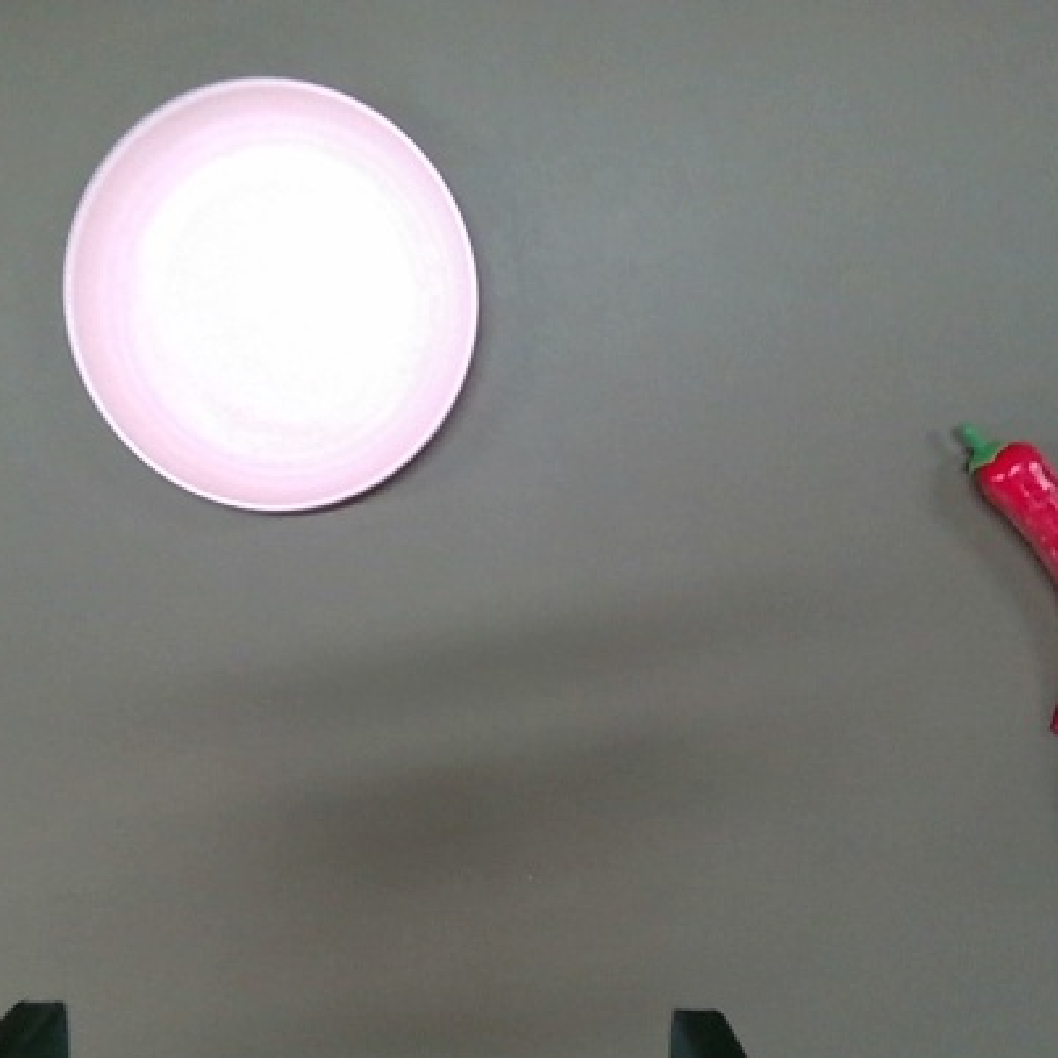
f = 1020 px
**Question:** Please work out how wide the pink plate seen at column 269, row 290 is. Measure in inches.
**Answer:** 7.8 inches

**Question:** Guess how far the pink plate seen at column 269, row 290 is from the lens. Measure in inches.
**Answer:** 19.6 inches

